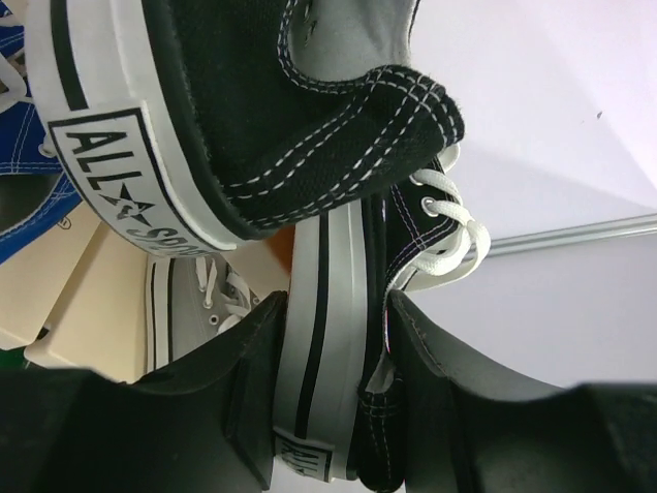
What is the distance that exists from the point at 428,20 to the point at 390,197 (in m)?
0.356

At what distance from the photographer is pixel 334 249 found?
116mm

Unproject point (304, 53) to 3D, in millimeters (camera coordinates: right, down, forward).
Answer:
(-7, -58, 120)

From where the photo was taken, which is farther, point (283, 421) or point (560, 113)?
point (560, 113)

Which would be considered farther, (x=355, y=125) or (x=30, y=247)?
(x=30, y=247)

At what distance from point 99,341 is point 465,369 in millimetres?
316

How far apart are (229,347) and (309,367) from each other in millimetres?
29

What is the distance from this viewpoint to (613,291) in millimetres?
784

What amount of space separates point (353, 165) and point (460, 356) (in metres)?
0.045

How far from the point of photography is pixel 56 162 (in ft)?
0.763

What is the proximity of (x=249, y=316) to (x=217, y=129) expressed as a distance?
60 millimetres

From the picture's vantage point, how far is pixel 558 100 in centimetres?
49.9

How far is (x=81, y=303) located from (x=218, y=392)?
11.67 inches

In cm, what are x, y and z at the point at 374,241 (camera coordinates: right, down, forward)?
(1.3, -0.2, 11.8)

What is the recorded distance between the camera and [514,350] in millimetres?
798

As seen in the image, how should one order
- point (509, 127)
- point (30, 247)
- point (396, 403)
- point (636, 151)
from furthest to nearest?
point (636, 151) → point (509, 127) → point (30, 247) → point (396, 403)

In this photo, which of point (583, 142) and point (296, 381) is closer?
point (296, 381)

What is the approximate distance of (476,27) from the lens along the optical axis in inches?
16.22

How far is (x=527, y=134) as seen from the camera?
0.560 metres

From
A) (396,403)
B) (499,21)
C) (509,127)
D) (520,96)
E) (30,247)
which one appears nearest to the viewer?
(396,403)

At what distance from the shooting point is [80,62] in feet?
0.210

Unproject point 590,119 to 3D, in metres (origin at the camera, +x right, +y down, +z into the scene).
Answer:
(0.349, -0.169, 0.528)

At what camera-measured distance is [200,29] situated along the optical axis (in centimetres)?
7.0
